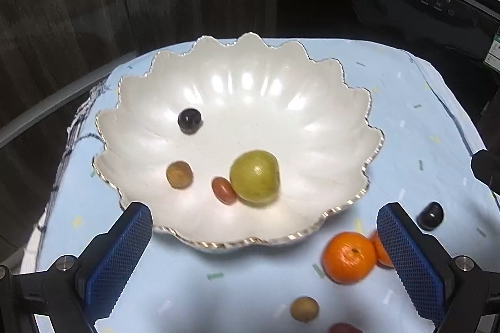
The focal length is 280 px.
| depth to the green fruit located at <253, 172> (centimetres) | 24 |
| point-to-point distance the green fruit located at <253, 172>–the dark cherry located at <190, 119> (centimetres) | 12 |
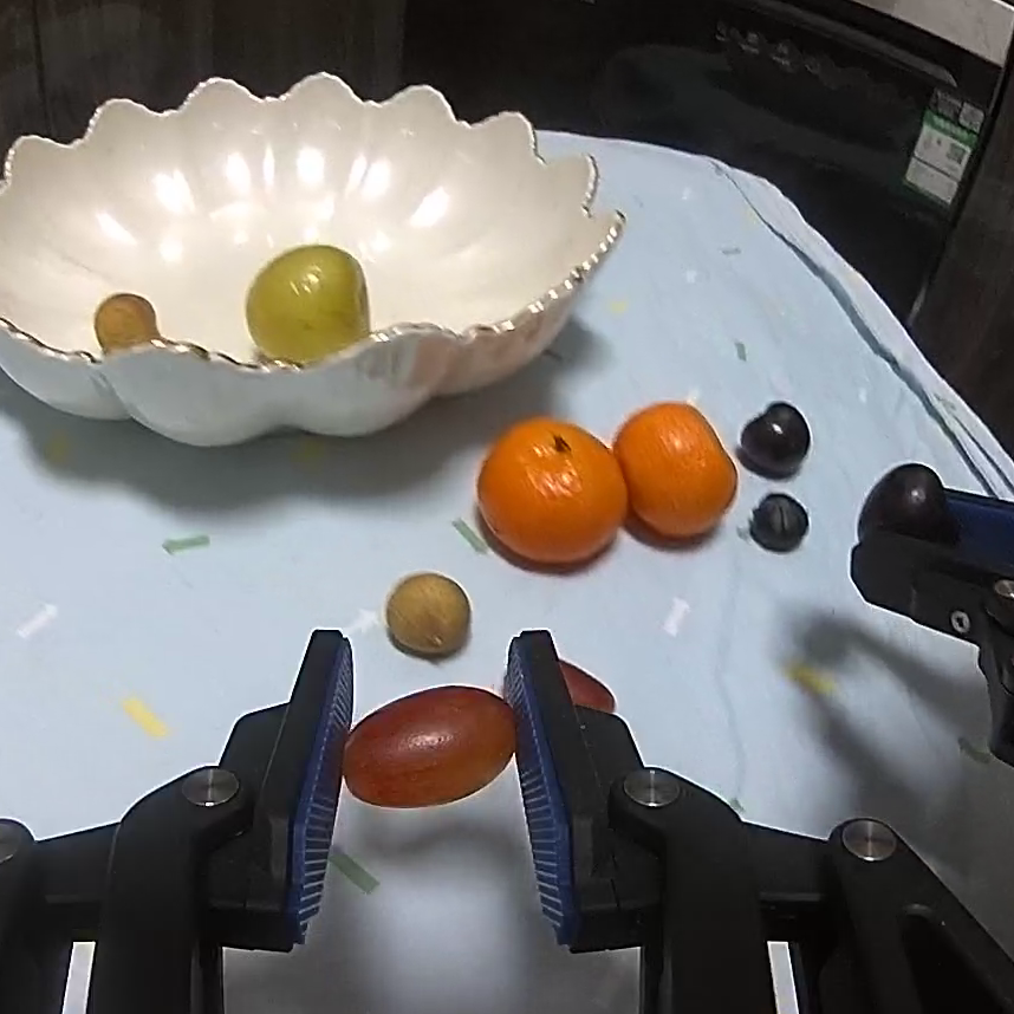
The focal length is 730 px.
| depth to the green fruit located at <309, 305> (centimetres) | 24 |
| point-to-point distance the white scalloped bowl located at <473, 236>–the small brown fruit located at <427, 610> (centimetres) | 22 |
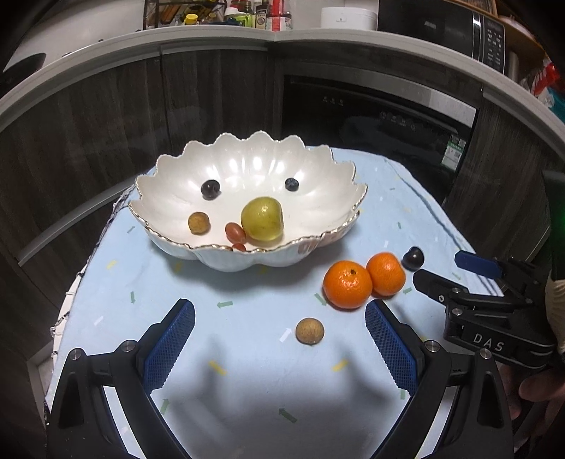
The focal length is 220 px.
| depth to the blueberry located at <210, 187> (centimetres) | 29 |
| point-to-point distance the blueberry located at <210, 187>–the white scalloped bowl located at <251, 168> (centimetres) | 9 |
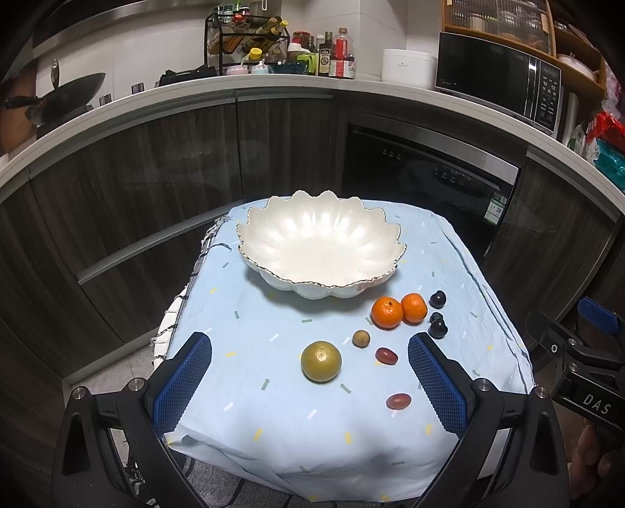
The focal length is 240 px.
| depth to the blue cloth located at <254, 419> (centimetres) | 22 |
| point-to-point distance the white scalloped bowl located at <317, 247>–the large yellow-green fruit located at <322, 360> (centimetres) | 25 |
